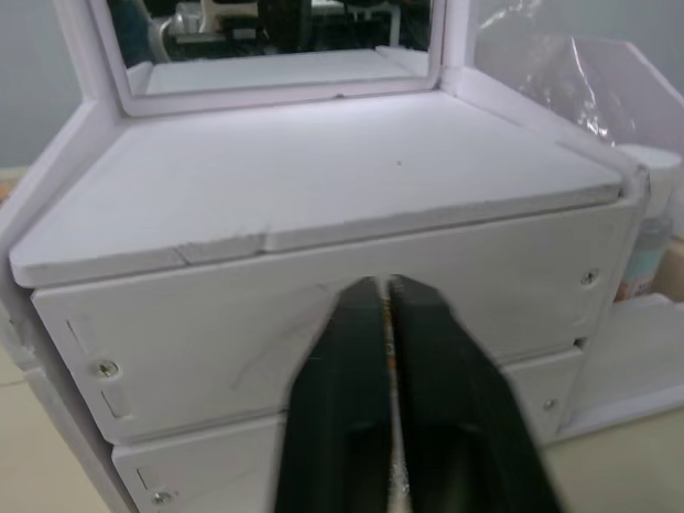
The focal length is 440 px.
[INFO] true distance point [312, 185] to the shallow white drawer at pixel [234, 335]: 45 millimetres
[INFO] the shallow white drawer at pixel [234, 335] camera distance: 105 millimetres
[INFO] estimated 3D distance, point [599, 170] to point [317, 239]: 87 millimetres
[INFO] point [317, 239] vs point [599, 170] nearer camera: Point [317, 239]
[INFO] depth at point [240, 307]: 102 millimetres
